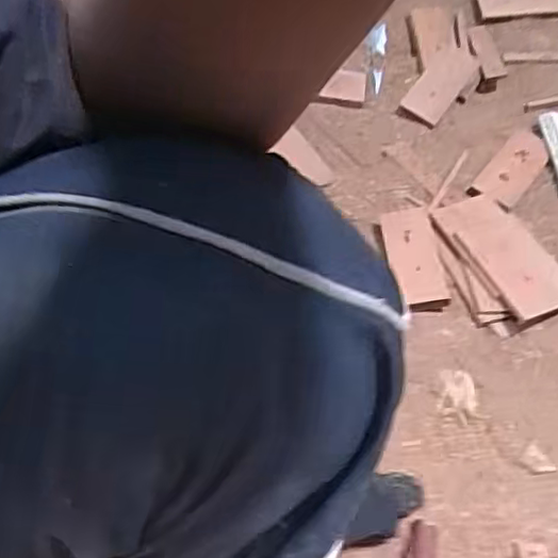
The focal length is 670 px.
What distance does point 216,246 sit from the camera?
178 mm

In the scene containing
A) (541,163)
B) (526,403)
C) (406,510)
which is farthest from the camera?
(541,163)

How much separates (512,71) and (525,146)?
127 mm

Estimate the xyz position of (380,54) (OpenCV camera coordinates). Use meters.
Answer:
(0.136, -0.304, 0.919)

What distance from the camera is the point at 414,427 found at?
2.162 feet

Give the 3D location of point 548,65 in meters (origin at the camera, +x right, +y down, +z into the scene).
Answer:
(0.356, -0.283, 0.918)

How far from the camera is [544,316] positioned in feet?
2.369

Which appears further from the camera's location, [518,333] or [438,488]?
[518,333]

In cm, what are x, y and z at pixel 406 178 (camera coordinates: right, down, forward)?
(15.4, -12.3, 83.5)

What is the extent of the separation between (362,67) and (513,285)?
1.212 ft

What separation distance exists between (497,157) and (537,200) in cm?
7.7

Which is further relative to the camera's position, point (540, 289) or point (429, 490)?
point (540, 289)

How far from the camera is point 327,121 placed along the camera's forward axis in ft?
2.927

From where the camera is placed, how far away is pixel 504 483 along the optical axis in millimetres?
636

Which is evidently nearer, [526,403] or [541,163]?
[526,403]

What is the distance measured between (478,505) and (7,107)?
1.796ft

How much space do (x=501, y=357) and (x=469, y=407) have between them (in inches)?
2.76

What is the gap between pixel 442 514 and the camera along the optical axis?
2.014 feet

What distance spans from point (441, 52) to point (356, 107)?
13.5cm

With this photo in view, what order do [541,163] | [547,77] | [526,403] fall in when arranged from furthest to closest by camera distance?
[547,77]
[541,163]
[526,403]

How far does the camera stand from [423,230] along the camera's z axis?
75.5 cm

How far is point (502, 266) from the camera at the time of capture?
74.2 cm

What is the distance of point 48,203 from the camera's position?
0.199 m
